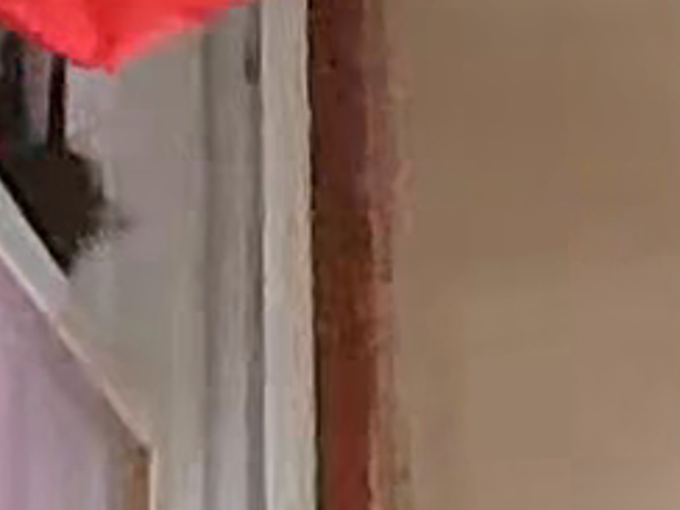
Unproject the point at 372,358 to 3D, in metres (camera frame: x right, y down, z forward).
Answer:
(0.008, 0.026, 0.493)

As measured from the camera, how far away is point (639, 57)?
1.712 ft

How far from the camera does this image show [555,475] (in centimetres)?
47.7

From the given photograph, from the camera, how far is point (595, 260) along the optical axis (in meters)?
0.503

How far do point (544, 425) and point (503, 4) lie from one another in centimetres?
11.9

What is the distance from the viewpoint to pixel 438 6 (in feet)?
1.718

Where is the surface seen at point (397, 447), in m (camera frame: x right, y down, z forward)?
(0.014, 0.048, 0.482)

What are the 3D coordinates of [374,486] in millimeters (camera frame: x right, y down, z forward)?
(9, 57, 484)

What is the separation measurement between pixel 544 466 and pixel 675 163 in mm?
93

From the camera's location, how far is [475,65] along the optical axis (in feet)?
1.705

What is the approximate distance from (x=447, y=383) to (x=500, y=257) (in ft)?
0.124

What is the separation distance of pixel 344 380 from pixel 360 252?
3.3 centimetres

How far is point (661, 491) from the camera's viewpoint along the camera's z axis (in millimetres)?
473

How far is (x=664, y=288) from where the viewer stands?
19.69 inches

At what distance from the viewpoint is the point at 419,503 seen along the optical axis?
474 millimetres

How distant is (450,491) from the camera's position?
0.475m

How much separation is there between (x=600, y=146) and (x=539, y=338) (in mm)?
58

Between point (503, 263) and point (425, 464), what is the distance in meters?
0.059
